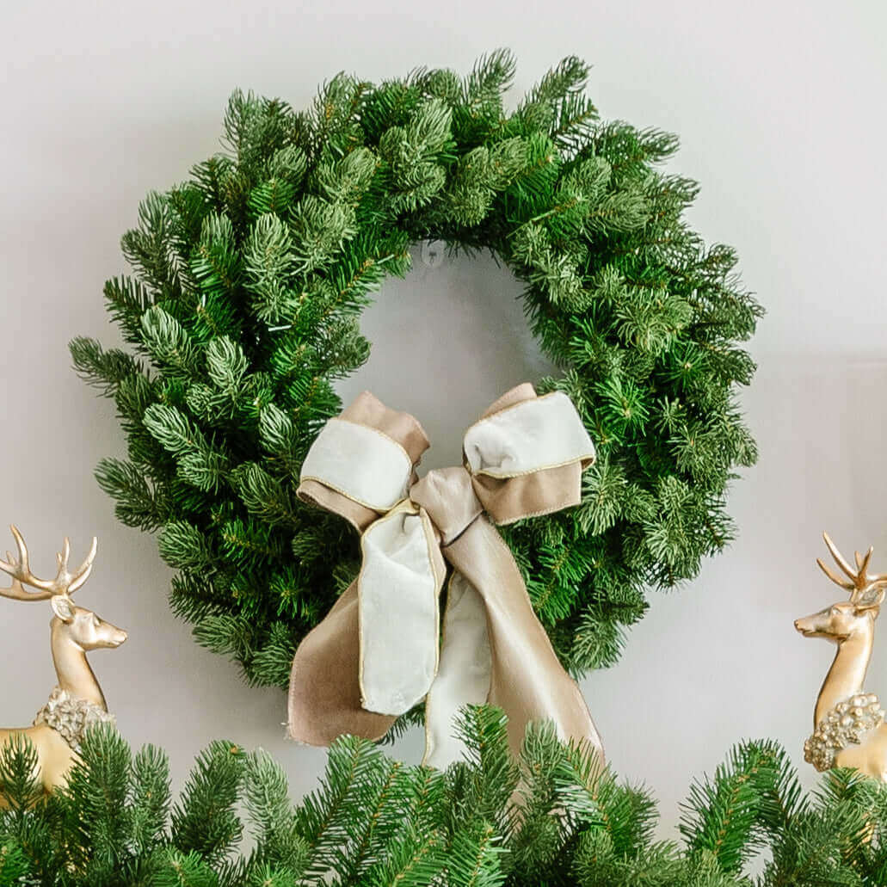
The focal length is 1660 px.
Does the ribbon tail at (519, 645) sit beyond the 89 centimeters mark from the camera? yes
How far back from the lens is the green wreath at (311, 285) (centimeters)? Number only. 145.7
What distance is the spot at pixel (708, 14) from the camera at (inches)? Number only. 63.2
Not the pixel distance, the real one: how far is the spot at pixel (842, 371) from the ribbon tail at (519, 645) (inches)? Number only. 16.8
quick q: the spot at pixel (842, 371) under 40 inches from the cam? no
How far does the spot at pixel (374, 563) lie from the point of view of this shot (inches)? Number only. 54.7
